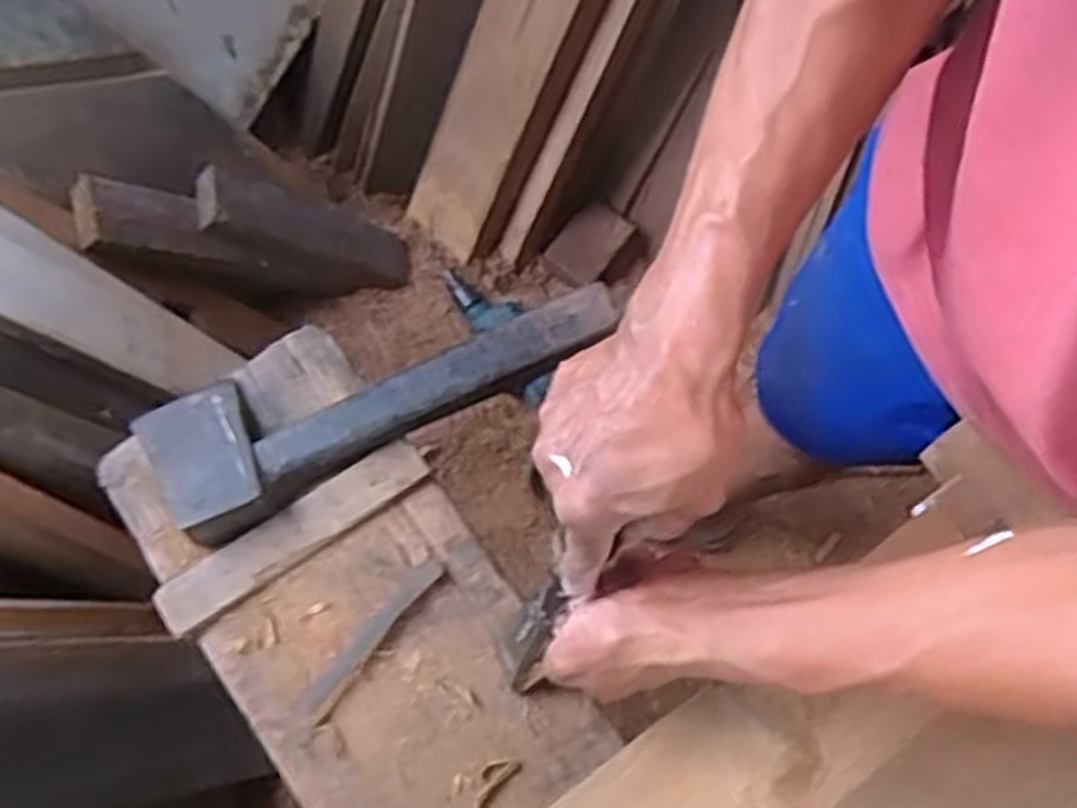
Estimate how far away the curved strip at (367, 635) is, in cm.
66.5
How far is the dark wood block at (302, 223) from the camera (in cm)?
124.5
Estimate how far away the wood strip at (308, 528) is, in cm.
67.6
